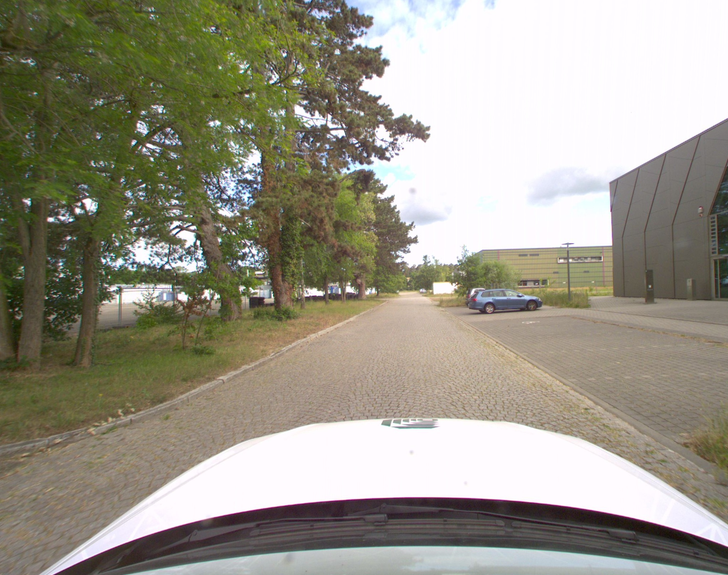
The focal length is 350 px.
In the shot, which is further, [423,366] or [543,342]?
[543,342]

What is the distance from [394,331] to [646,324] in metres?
8.99

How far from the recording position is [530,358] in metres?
7.50

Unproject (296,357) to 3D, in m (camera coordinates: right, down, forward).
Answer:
(-1.68, 1.76, 9.17)

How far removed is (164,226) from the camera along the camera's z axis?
20.0ft

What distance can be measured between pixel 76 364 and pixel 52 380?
1079 mm

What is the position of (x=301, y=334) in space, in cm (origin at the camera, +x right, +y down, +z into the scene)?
(-206, 159, 1216)

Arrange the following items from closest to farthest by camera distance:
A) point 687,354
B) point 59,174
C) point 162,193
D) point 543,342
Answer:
point 59,174, point 162,193, point 687,354, point 543,342

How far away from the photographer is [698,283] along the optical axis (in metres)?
18.7

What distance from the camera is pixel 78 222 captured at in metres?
9.39

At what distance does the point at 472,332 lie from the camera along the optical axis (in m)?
12.5

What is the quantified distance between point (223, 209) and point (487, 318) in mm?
14825

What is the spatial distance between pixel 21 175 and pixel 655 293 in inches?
1007

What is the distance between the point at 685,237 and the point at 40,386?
29.3 metres

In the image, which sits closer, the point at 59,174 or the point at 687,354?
the point at 59,174

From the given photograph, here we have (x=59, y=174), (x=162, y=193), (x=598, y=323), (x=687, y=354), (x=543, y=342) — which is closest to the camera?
(x=59, y=174)

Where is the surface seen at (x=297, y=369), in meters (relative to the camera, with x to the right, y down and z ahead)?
(-1.31, 1.67, 7.30)

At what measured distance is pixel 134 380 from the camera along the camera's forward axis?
6.22 m

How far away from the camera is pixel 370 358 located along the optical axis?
8.01 metres

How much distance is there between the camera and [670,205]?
823 inches

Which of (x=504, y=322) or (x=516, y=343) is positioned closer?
(x=516, y=343)

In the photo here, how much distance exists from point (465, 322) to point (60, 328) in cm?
1427

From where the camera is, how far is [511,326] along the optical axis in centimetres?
1367
